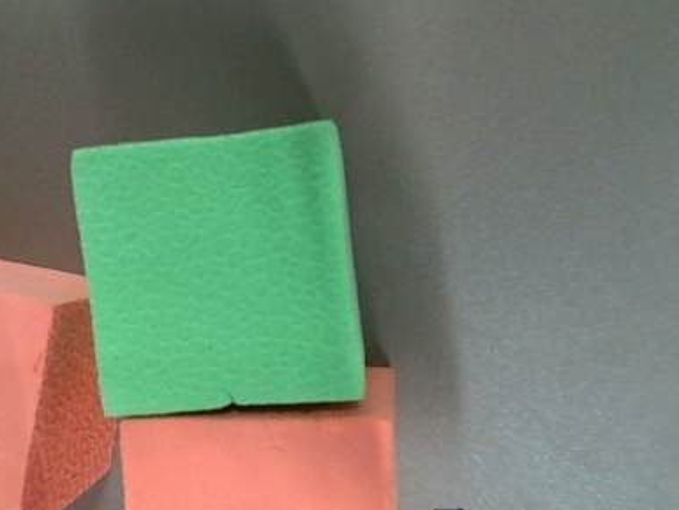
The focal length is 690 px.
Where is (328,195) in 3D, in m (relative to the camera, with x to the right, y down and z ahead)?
(-0.002, -0.012, 0.139)

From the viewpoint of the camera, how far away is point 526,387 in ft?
0.66

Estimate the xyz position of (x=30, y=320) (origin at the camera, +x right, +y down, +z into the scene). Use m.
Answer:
(-0.067, 0.014, 0.142)

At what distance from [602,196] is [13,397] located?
0.533ft

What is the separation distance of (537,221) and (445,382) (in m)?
0.05

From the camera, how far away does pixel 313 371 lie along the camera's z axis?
0.14m

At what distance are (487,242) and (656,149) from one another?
53 mm

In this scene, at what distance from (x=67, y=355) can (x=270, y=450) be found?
53mm

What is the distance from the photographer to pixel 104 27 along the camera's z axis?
0.20 metres

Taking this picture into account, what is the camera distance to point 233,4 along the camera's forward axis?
0.20 metres

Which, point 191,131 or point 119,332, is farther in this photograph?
point 191,131

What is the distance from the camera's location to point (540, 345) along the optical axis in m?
0.20

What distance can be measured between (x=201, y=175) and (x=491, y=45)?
4.04 inches

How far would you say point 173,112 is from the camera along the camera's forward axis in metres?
0.20

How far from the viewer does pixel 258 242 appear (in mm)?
140

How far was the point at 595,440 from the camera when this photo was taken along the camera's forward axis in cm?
20.1

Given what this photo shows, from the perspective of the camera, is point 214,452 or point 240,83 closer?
point 214,452

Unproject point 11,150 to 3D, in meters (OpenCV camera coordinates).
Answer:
(-0.102, -0.033, 0.205)

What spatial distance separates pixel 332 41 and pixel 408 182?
47 mm

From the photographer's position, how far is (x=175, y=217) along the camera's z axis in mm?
139

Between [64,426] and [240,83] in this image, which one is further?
[240,83]
